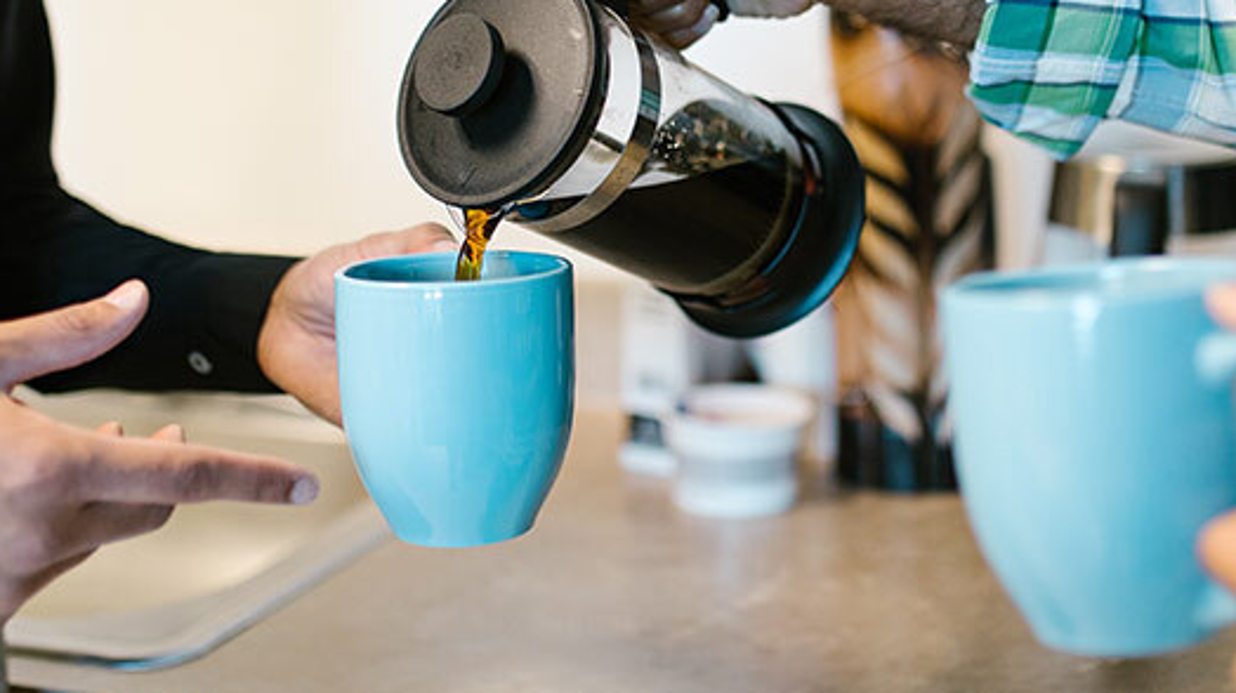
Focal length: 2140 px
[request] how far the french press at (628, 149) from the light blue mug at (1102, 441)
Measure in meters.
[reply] approx 0.276 meters
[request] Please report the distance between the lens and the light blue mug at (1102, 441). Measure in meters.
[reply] Approximately 0.625 meters.
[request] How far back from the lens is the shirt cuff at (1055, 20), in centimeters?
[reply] Around 102.8 centimeters.
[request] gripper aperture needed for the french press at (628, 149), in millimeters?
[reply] I'd estimate 88 millimeters.
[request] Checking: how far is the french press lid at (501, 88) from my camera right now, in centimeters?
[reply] Roughly 82.5 centimeters.
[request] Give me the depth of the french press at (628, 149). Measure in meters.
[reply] It's roughly 0.850 meters from the lens.
